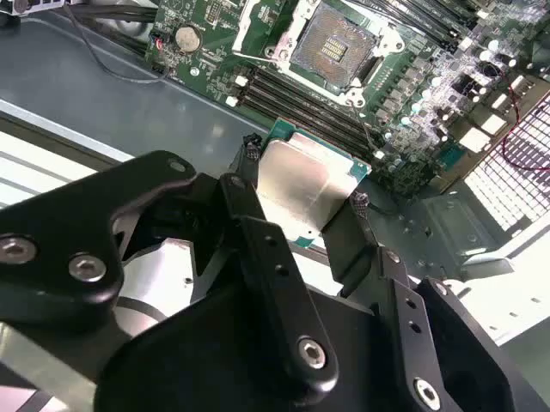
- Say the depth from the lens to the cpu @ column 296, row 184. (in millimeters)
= 149
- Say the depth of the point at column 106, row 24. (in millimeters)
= 296
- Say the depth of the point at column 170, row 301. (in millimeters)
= 412
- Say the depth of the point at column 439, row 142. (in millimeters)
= 336
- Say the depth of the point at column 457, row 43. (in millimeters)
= 271
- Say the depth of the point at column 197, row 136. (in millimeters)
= 260
